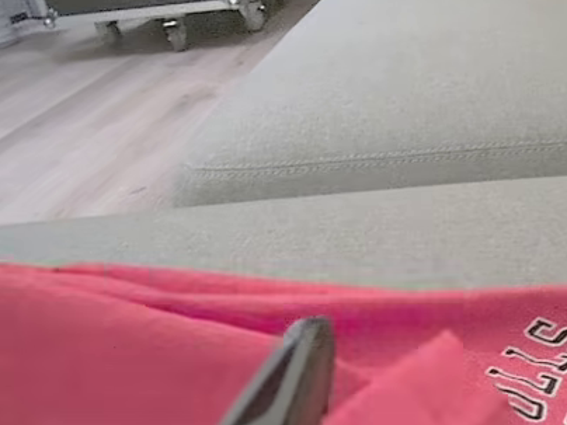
Calculate the distance from point (16, 183) to point (2, 131). Give it in m.
0.474 meters
What distance is point (400, 94) from the camera at (m)?
0.639 meters
How far would I have to move to get from point (351, 333) to point (167, 39) in a straight line (m)?
2.870 meters
How far from the camera would you say point (2, 131) is (m)?
2.147 meters
